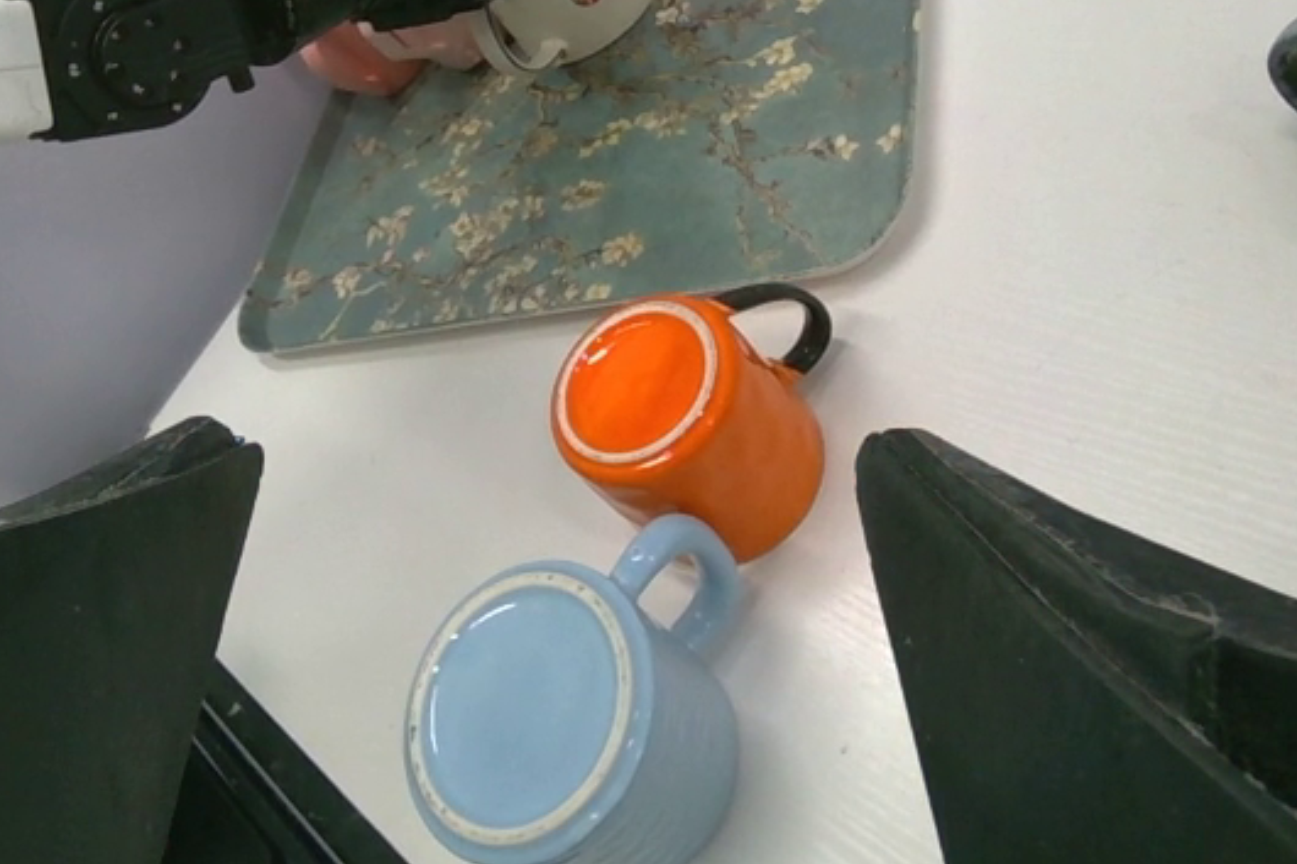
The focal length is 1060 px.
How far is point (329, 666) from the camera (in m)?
0.53
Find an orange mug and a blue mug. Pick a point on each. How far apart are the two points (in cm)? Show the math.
Orange mug: at (681, 419), depth ≈ 38.3 cm
Blue mug: at (566, 713), depth ≈ 34.9 cm
Difference across the image ≈ 10.3 cm
Depth difference = 38.3 − 34.9 = 3.4 cm
Straight-line distance = √(difference across the image² + depth difference²) = √(10.3² + 3.4²) = 10.8 cm
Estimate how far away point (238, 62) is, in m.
0.42
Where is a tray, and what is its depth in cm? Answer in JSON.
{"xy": [681, 167], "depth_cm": 56.5}
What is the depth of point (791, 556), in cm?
42.3
